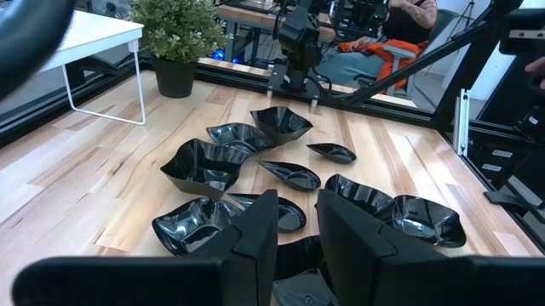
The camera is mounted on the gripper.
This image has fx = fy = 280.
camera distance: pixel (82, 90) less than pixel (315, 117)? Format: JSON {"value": true}
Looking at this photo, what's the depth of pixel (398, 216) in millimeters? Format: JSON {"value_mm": 349}
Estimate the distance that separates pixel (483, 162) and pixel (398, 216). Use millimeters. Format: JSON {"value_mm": 481}
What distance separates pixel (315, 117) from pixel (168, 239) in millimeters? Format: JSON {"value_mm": 414}
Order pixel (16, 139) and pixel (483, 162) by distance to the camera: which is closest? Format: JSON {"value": "pixel (16, 139)"}
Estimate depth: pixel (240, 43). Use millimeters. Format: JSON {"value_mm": 2151}
